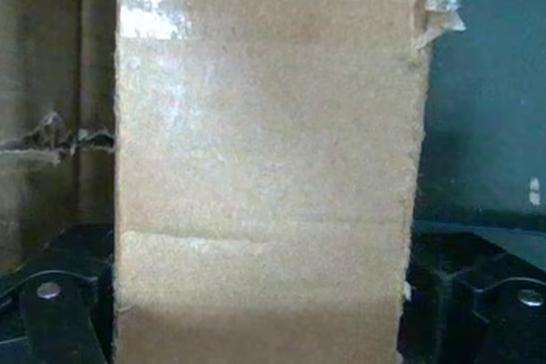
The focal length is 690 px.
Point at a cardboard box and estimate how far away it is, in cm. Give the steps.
Pixel: (261, 116)
Edge pixels: (119, 140), (418, 149)
Size in the image = sqrt((418 - 119)^2 + (149 - 140)^2) = 299 px
Actual size: about 5.4 cm
Depth = focal length * actual size / size in the image = 690 * 5.4 / 299 = 12.5 cm
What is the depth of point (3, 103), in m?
0.153
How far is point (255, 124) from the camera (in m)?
0.123
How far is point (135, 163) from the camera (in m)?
0.125
